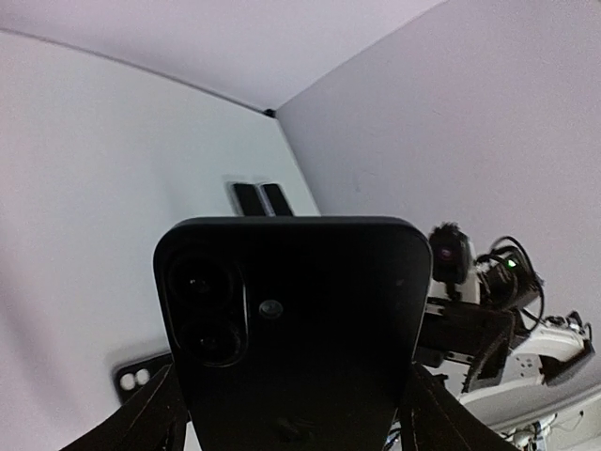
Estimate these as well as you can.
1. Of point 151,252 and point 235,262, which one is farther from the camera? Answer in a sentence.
Point 151,252 is deeper.
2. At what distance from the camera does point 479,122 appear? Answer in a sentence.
The depth is 630 millimetres.
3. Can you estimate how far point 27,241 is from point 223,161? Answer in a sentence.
It comes to 376 millimetres.
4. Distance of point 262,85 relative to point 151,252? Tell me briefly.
Roughly 554 millimetres.
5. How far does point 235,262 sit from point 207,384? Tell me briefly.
Roughly 43 millimetres in a straight line.
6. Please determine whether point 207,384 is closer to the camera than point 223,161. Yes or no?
yes
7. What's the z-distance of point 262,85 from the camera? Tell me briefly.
Roughly 753 millimetres from the viewpoint.
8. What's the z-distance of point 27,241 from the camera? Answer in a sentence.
It's roughly 233 millimetres from the lens.
